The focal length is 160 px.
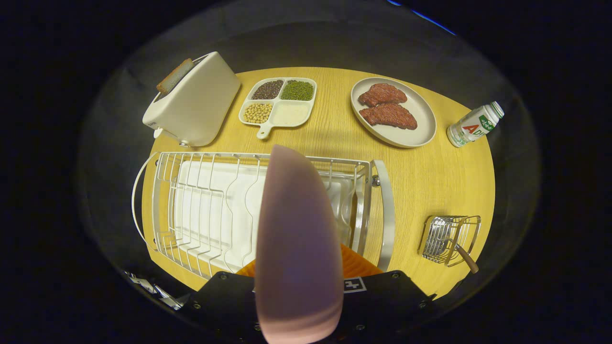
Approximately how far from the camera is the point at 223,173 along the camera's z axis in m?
0.259

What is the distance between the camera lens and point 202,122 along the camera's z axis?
0.223 metres

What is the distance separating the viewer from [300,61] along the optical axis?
31.4 centimetres

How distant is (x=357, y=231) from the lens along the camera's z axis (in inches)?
8.90

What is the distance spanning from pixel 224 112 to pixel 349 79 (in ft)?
1.003

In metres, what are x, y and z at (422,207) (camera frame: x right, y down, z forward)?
(0.214, 0.063, 0.239)

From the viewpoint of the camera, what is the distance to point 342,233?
23.3cm

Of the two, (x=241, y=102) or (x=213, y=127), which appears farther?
(x=241, y=102)

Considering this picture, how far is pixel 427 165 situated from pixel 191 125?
0.458 m

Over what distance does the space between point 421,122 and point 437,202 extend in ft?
0.659

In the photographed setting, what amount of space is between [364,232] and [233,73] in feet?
1.461

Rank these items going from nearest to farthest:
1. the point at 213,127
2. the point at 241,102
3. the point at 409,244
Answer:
the point at 409,244 < the point at 213,127 < the point at 241,102

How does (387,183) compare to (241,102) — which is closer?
(387,183)

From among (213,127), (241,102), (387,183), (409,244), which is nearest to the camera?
(387,183)

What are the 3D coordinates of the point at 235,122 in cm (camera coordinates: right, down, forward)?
(-16.2, -13.7, 29.0)

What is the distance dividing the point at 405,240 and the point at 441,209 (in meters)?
0.110

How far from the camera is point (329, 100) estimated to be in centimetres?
29.0

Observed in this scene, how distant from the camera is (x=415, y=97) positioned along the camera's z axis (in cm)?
26.5

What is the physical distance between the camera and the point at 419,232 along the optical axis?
0.229 m

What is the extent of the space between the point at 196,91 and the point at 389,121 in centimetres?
36.2

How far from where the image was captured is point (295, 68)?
323 millimetres

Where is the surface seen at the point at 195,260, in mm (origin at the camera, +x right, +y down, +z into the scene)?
(-266, 218, 238)

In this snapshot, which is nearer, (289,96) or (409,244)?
(409,244)
